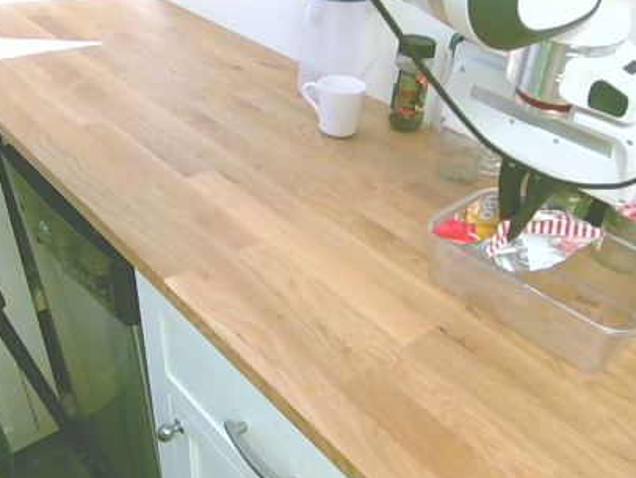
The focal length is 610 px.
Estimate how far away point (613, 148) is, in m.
0.492
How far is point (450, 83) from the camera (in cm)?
57.3
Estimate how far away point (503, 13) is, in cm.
38.4
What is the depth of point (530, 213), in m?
0.592
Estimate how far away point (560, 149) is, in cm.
52.4
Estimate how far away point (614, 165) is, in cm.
49.5
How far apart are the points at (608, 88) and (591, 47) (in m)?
0.033
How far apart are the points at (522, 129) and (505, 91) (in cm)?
3.6
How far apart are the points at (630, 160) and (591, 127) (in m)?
0.042
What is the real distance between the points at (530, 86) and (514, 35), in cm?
9.7
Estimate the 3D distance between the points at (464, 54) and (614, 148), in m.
0.165
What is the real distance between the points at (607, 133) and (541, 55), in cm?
8.3
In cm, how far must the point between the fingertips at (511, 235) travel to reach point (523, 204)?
5.2
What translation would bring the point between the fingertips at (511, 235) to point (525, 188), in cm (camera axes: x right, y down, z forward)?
-0.2, -4.0, -5.5
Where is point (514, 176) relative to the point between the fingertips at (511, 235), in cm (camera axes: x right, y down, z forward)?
-1.2, -5.2, -5.3
